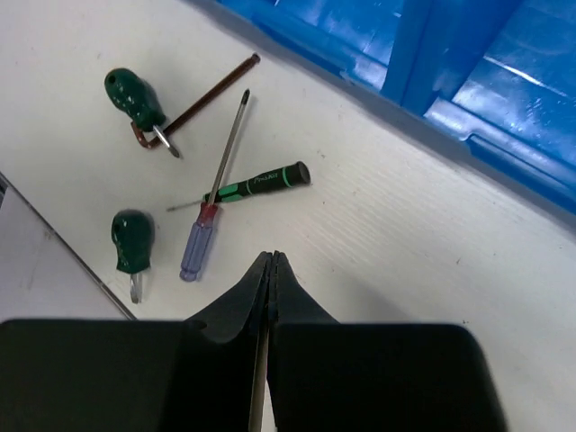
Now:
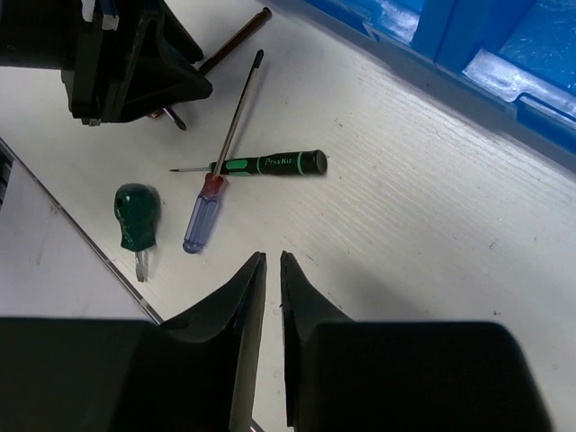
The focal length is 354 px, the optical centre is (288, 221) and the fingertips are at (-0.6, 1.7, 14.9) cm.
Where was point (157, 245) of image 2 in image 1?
[152, 267]
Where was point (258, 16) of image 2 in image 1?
[248, 61]
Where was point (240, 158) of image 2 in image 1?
[232, 184]
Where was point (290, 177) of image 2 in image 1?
[277, 193]
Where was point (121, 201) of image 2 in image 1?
[118, 226]
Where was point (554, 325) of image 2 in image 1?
[513, 330]
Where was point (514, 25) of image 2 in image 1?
[464, 79]
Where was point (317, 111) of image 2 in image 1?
[301, 143]
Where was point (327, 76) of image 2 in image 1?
[309, 113]
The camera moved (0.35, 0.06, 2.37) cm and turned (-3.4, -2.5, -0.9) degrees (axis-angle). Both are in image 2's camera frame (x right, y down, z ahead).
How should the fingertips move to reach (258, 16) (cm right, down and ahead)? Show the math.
In image 1: (248, 61)
Lens distortion: small
With the camera's turn undone = (248, 61) rotated by (3.4, 2.5, 0.9) degrees = (265, 35)
Shift in y = 35 - 16 = 19 px
Pixels from centre = 35 - 221 = -186 px
Depth = (focal length * move down - pixels from centre * move ahead) / shift = (354 * 0.06 - (-186) * 2.37) / 19 = (21.24 - (-440.82)) / 19 = 462.06 / 19 = 24.3 cm
Right of the camera = (x - centre x) * depth / focal length = (258 - 288) * 24.3 / 354 = -2.1 cm
Down from the camera = (y - centre y) * depth / focal length = (16 - 221) * 24.3 / 354 = -14.1 cm
From the fingertips = (right, down, depth) - fingertips = (-2.1, -14.1, 24.3) - (-0.6, 1.7, 14.9) = (-1.5, -15.8, 9.4) cm
Between the fingers? no
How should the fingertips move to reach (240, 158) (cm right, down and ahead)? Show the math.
In image 1: (232, 184)
Lens distortion: small
With the camera's turn undone = (232, 184) rotated by (3.4, 2.5, 0.9) degrees = (248, 162)
Shift in x = 248 - 240 = 8 px, too small to triangulate
Depth: about 26.9 cm
Right of the camera = (x - centre x) * depth / focal length = (240 - 288) * 26.9 / 354 = -3.6 cm
Down from the camera = (y - centre y) * depth / focal length = (158 - 221) * 26.9 / 354 = -4.8 cm
From the fingertips = (right, down, depth) - fingertips = (-3.6, -4.8, 26.9) - (-0.6, 1.7, 14.9) = (-3.0, -6.5, 12.0) cm
Between the fingers? no
